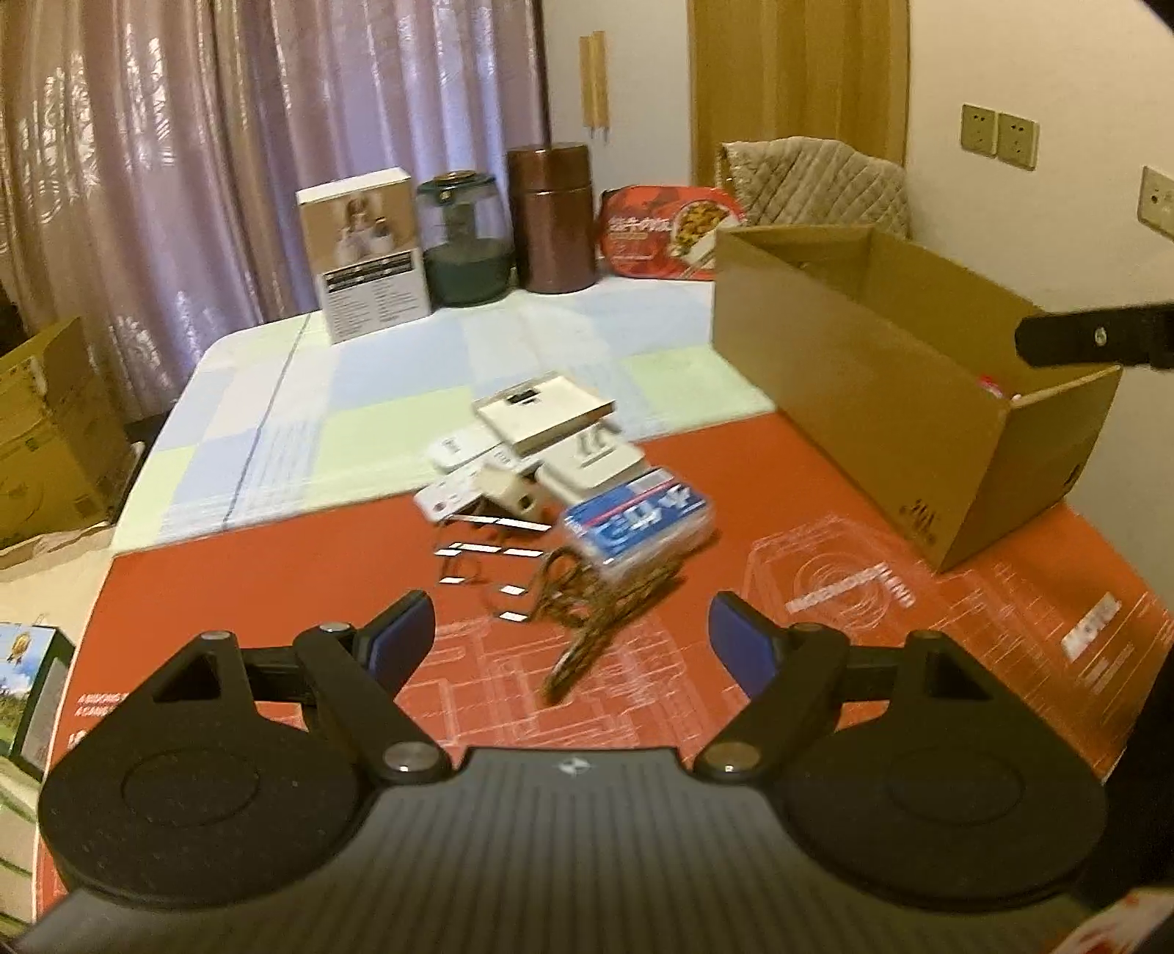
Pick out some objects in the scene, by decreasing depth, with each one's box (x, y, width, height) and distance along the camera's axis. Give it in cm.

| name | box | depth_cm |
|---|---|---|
| beige quilted chair | [717, 136, 192, 101] | 73.9 |
| red food package | [600, 186, 143, 94] | 68.1 |
| glass jar | [417, 171, 97, 135] | 61.7 |
| brown cylindrical canister | [507, 143, 90, 151] | 61.1 |
| white remote control | [414, 459, 70, 64] | 37.8 |
| blue and clear plastic box | [559, 469, 154, 117] | 31.3 |
| open cardboard box | [713, 227, 407, 342] | 29.0 |

